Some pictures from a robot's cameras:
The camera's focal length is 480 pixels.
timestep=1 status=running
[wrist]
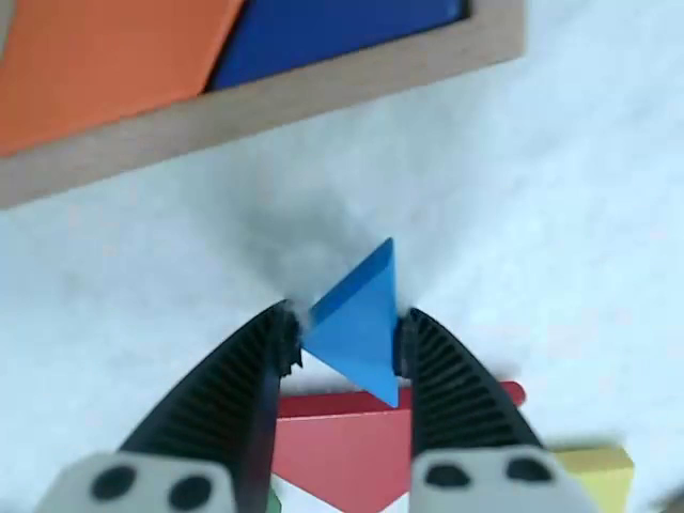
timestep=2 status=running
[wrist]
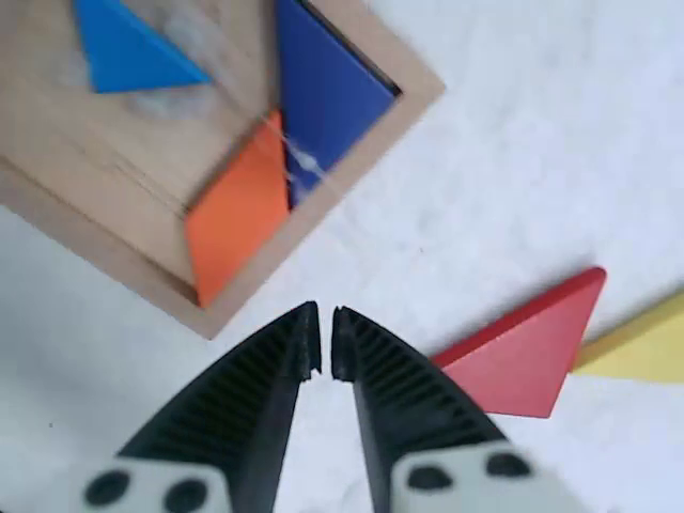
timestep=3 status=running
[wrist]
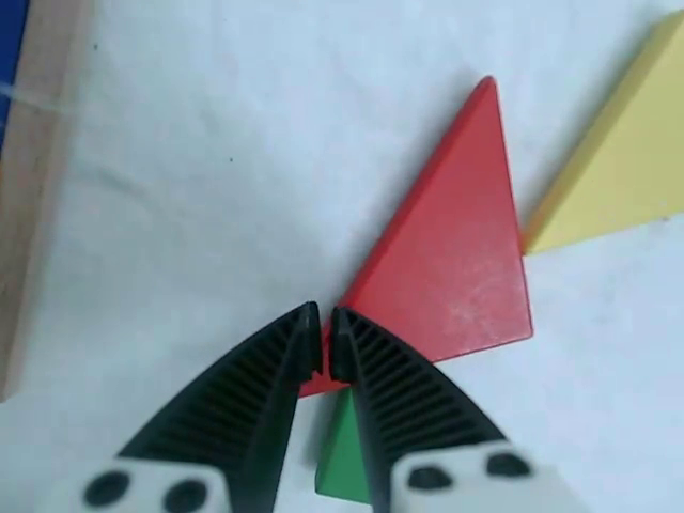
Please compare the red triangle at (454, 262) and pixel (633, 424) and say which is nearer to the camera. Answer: The red triangle at (454, 262)
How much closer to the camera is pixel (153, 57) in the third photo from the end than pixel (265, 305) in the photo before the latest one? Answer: 0.092 m
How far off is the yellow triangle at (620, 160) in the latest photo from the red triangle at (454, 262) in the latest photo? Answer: 0.048 m
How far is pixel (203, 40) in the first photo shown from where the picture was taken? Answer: 0.092 m
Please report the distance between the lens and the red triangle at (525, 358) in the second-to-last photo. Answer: 0.185 m
